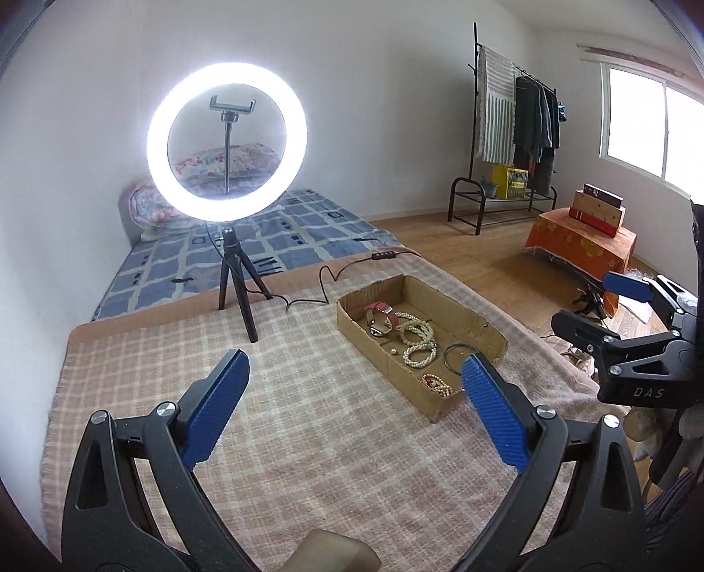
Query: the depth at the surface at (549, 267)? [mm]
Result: 1424
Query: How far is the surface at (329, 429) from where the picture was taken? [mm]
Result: 316
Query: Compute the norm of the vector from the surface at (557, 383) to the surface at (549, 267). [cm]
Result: 143.9
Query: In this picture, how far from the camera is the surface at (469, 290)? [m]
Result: 0.579
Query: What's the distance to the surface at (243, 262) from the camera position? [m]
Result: 0.487
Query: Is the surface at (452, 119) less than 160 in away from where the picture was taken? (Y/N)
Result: Y
